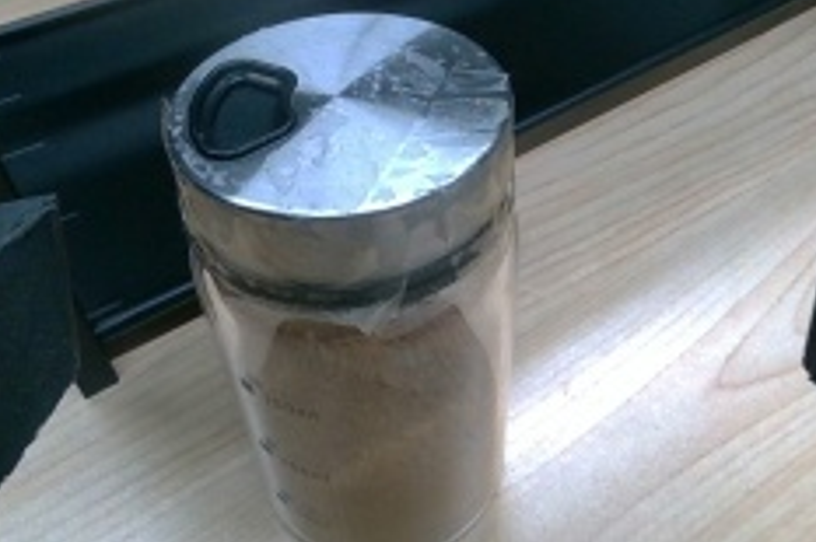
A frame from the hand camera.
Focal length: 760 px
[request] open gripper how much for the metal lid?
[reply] Somewhere near 4.8cm.
